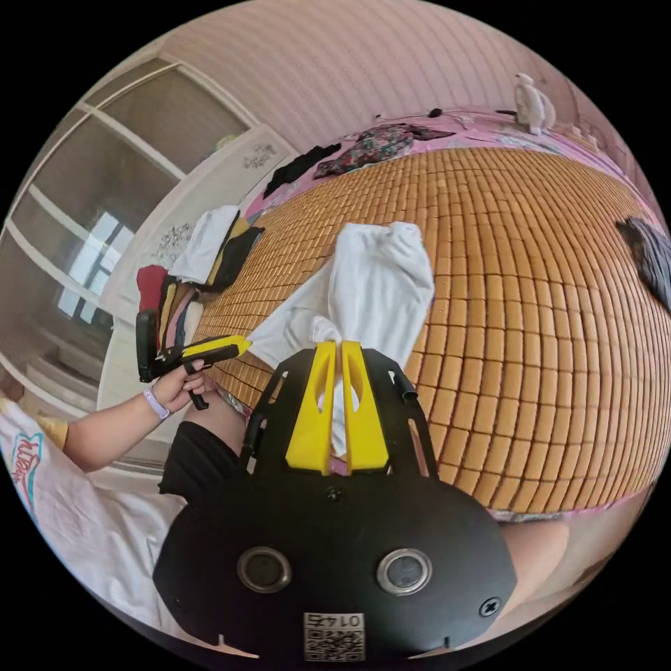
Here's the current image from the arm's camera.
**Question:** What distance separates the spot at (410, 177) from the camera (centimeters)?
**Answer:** Roughly 39.7 cm.

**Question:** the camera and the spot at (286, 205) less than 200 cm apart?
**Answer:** yes

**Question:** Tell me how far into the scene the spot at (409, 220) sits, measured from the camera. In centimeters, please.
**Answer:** About 33.4 cm.

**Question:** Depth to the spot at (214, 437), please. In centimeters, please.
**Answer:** It's 38.1 cm away.

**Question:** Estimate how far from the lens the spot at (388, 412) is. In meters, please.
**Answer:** Estimated at 0.073 m.

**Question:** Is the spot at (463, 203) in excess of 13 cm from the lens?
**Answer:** yes

